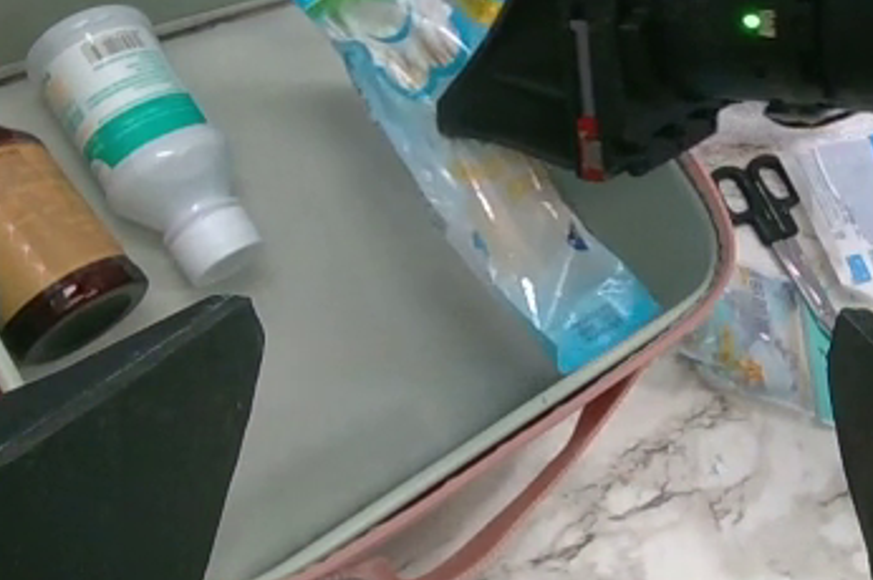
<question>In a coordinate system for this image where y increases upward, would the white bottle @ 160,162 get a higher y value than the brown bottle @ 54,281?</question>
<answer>Yes.</answer>
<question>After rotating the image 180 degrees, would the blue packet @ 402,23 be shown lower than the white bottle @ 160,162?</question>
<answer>Yes.</answer>
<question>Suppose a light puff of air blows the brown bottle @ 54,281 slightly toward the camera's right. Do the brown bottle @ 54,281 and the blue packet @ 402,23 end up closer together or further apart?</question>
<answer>Closer together.</answer>
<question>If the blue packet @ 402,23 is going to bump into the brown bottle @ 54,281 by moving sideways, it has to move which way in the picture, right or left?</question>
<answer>Left.</answer>
